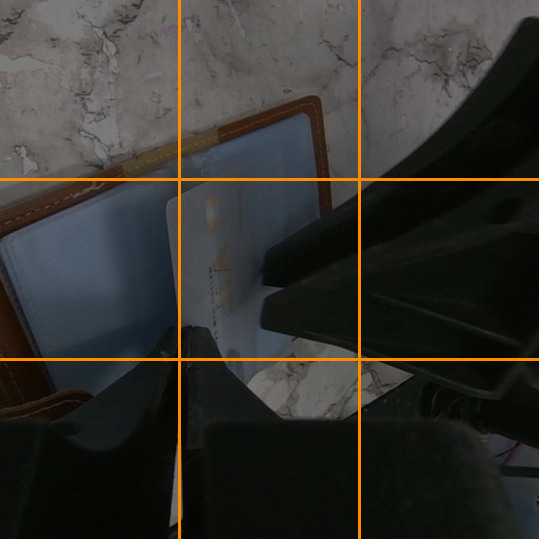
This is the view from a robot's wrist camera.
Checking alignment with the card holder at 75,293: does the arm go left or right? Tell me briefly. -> My answer: left.
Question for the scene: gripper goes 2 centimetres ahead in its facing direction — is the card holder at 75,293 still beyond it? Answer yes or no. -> no
